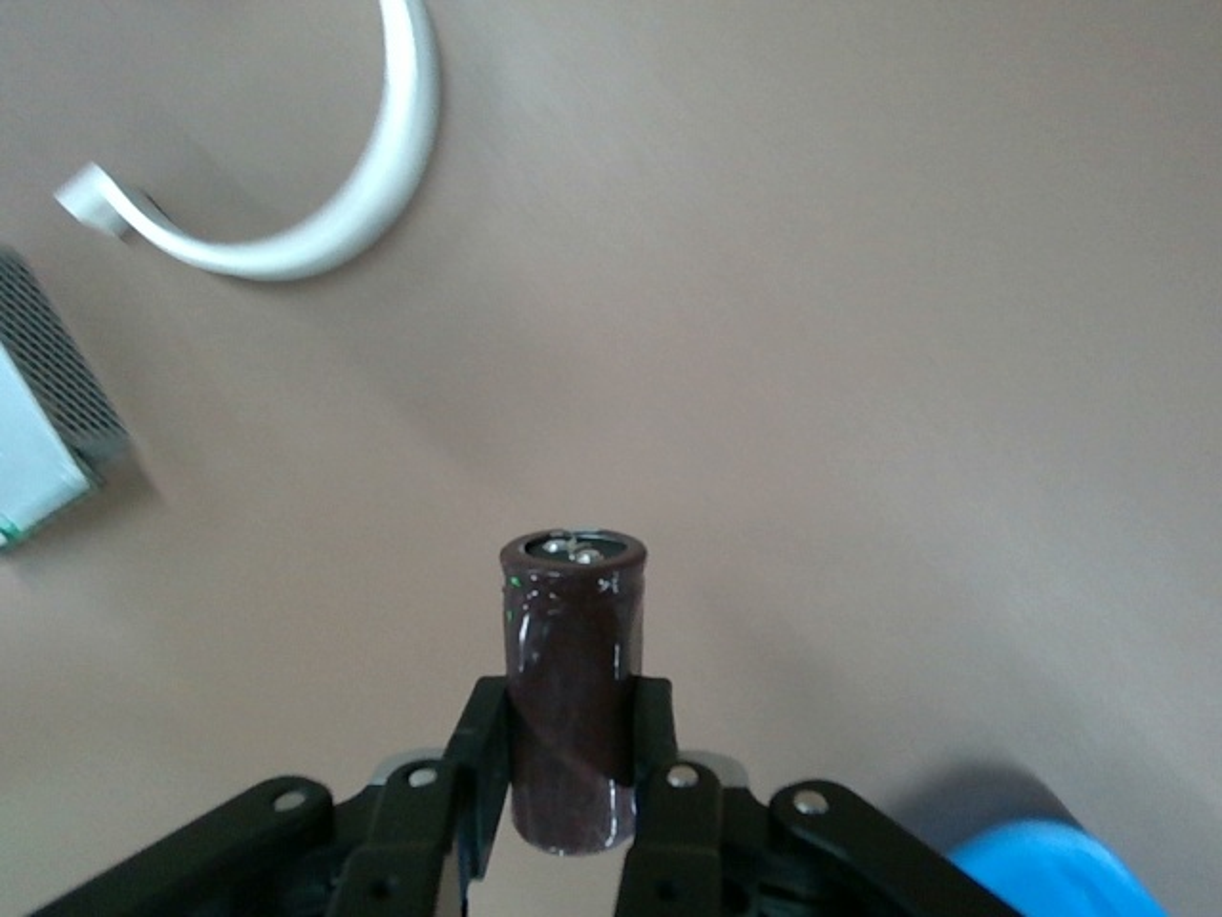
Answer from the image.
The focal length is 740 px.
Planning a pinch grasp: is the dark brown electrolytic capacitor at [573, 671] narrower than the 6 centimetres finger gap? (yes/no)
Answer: yes
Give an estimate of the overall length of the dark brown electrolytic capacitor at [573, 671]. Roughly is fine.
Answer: approximately 6 centimetres
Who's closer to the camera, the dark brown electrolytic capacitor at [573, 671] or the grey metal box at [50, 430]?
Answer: the dark brown electrolytic capacitor
